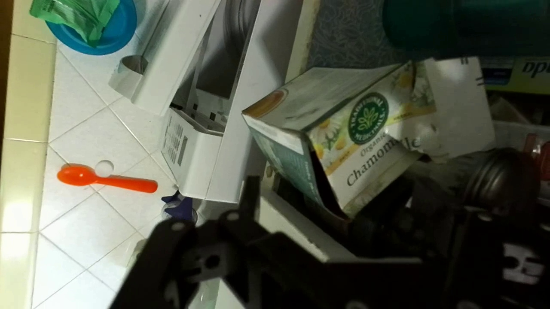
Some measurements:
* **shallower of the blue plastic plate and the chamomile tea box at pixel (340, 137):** chamomile tea box
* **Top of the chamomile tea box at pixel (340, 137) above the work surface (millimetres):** 490
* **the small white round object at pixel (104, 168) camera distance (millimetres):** 553
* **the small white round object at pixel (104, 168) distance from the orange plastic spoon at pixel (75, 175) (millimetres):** 43
